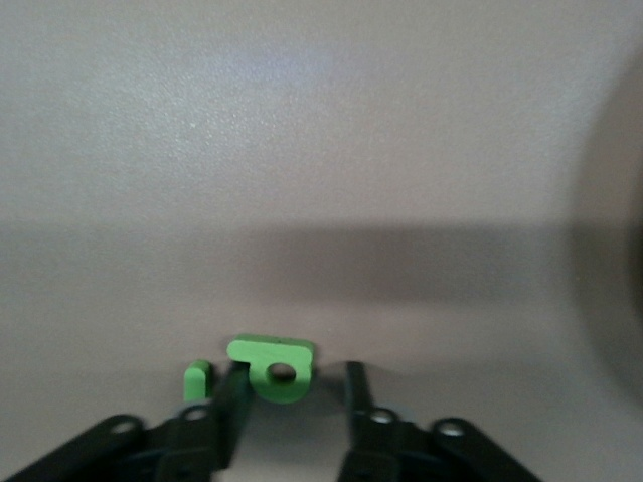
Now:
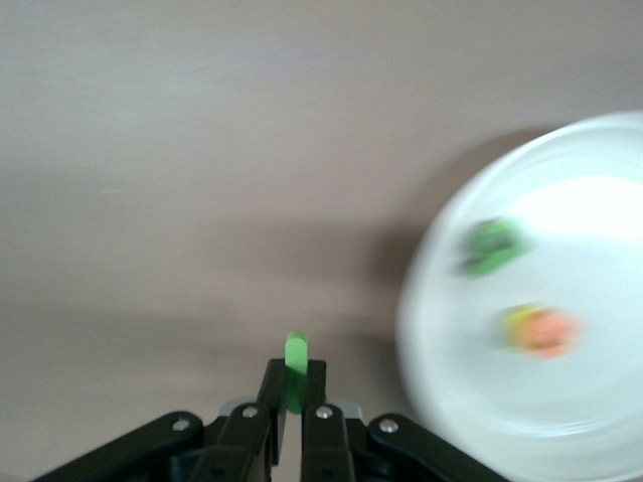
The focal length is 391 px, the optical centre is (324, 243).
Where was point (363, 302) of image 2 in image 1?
[572, 240]
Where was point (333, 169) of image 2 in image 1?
[510, 46]
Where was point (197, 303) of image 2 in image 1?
[332, 271]
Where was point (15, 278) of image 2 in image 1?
[86, 266]
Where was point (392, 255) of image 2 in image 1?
[610, 162]
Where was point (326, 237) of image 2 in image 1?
[509, 150]
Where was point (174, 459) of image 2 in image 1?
on the gripper
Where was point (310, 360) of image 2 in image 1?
on the gripper
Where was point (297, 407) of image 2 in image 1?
on the gripper
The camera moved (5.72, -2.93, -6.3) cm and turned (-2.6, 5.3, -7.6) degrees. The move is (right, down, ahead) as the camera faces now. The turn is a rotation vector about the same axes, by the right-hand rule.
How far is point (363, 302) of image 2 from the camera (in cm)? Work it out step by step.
Same point in image 1: (572, 240)
Lens distortion: small
Corrected for the turn = (572, 240) rotated by (2.6, -5.3, 7.6) degrees = (523, 252)
Parallax in x = 523 - 363 = 160 px
Pixels from centre = 523 - 324 = 199 px
Depth = (focal length × move right - pixels from centre × move ahead) / parallax = (391 × 5.72 - 199 × (-6.3)) / 160 = (2236.52 - (-1253.7)) / 160 = 3490.22 / 160 = 21.8 cm
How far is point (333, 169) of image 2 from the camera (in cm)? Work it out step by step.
Same point in image 1: (510, 46)
Lens distortion: small
Corrected for the turn = (510, 46) rotated by (2.6, -5.3, 7.6) degrees = (496, 56)
Parallax in x = 496 - 333 = 163 px
Pixels from centre = 496 - 324 = 172 px
Depth = (focal length × move right - pixels from centre × move ahead) / parallax = (391 × 5.72 - 172 × (-6.3)) / 163 = (2236.52 - (-1083.6)) / 163 = 3320.12 / 163 = 20.4 cm
